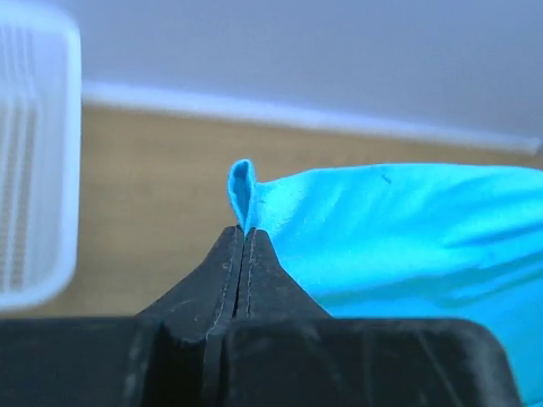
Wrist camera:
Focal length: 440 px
1. Give the depth of the spot at x=246, y=62 relative to the camera. Tell me briefly.
Roughly 60.6 centimetres from the viewpoint.
2. Measure the straight-line distance from the spot at x=184, y=327 to the spot at x=325, y=95. Answer in a sentence.
That's roughly 65.1 centimetres.
3. In terms of distance from the camera, does the spot at x=94, y=184 exceed the spot at x=428, y=51? Yes or no?
no
4. Let me know the depth of the spot at x=325, y=95. Tell me briefly.
68.6 centimetres or so.
5. nearer the camera? the spot at x=127, y=103 or the spot at x=184, y=327
Tell me briefly.
The spot at x=184, y=327.
6. I need the actual distance from the spot at x=127, y=103 to the spot at x=246, y=62, not the on-screen one. Tell me briefly.
Straight line: 17.6 centimetres.
